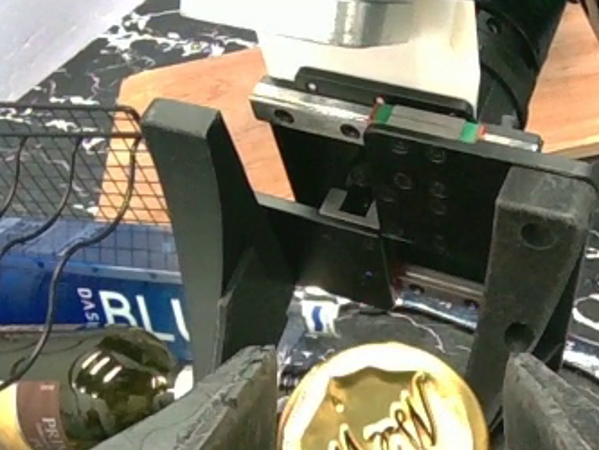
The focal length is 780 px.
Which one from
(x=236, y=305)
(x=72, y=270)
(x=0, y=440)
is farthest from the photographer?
(x=72, y=270)

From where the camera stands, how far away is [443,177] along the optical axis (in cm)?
20.0

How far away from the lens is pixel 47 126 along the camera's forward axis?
29.09 inches

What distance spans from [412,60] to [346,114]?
25mm

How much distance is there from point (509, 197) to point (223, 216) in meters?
0.083

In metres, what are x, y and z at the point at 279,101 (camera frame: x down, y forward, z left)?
(-0.033, 0.216, 0.004)

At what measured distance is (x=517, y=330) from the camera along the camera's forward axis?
19.6 cm

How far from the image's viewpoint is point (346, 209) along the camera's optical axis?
24.5 centimetres

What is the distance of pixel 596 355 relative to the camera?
0.424 meters

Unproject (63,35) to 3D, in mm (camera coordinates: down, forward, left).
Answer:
(-187, 820, 230)

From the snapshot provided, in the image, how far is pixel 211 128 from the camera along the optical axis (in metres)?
0.209

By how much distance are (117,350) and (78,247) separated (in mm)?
84

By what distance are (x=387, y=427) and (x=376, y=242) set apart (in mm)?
128

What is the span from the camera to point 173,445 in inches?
3.79

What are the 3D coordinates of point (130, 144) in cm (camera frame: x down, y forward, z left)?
(-6.4, 66.6, 13.5)

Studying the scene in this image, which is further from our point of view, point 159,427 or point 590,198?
point 590,198

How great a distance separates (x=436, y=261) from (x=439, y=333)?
23.0 centimetres

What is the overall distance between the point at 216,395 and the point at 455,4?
0.350ft

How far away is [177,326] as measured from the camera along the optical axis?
45.2 centimetres

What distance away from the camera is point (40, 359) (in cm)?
42.9

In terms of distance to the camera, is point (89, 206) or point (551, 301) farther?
point (89, 206)

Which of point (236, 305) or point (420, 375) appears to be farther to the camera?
point (236, 305)

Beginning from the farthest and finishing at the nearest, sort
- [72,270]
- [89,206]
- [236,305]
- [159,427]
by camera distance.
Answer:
[89,206]
[72,270]
[236,305]
[159,427]
